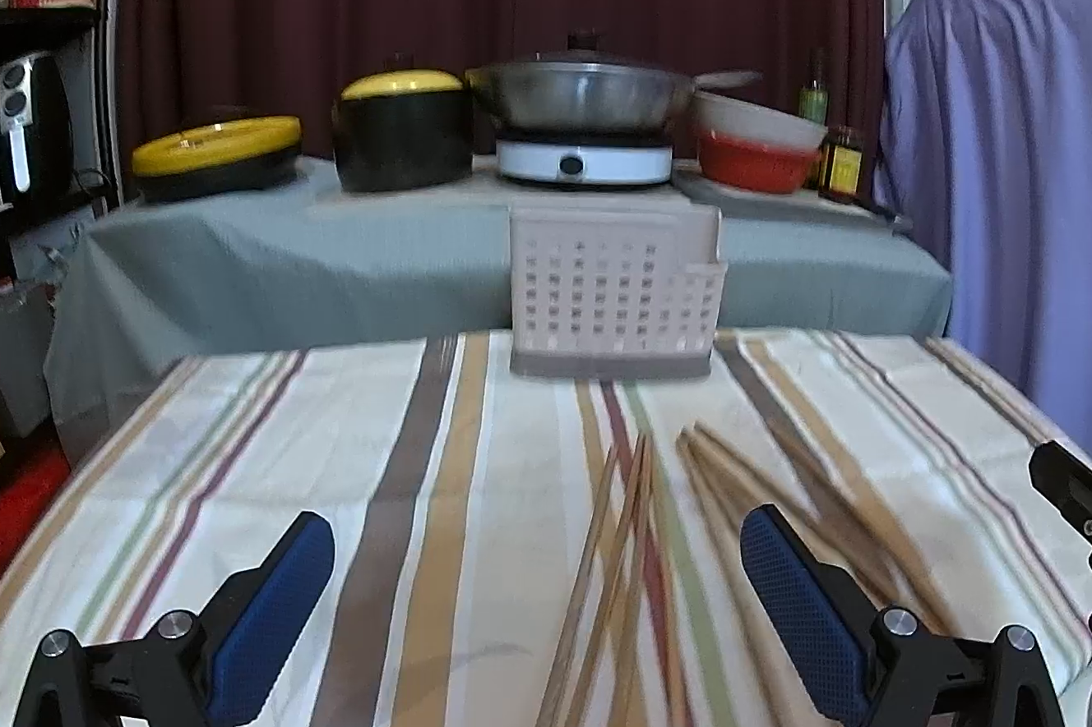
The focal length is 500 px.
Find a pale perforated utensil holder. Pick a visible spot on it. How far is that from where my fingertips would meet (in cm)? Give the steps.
Where the fingertips would meet: pixel (533, 508), depth ≈ 13.1 cm
Pale perforated utensil holder: pixel (616, 297), depth ≈ 40.8 cm
Forward = object depth − fingertip depth = 40.8 − 13.1 = 27.7 cm
Right of the fingertips ≈ 6.8 cm
Down from the fingertips ≈ -10.0 cm
Straight-line distance = √(forward² + right² + down²) = √(27.7² + 6.8² + (-10.0)²) = 30.2 cm
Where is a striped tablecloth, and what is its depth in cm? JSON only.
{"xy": [381, 482], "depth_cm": 32.4}
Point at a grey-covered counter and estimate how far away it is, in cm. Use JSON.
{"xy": [365, 252], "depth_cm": 55.6}
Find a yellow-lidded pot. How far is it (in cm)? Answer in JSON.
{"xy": [402, 133], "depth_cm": 60.5}
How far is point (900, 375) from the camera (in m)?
0.453
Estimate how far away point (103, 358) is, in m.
0.555
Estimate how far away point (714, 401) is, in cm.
41.5
